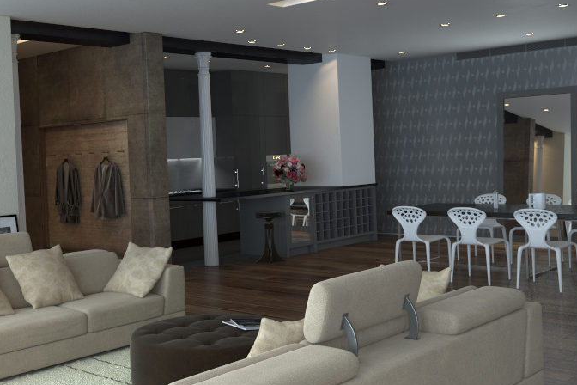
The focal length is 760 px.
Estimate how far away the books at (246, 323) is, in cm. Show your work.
Opposite edges: (228, 322), (261, 321)
True span: about 21.7 cm
Apparent span = sqrt((261 - 228)^2 + (322 - 321)^2) = 33 px
Distance = focal length * true span / apparent span = 760 * 21.7 / 33 = 499.8 cm
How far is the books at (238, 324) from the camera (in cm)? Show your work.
Opposite edges: (221, 323), (260, 323)
True span: about 26.0 cm
Apparent span = 260 - 221 = 39 px
Distance = focal length * true span / apparent span = 760 * 26.0 / 39 = 506.7 cm
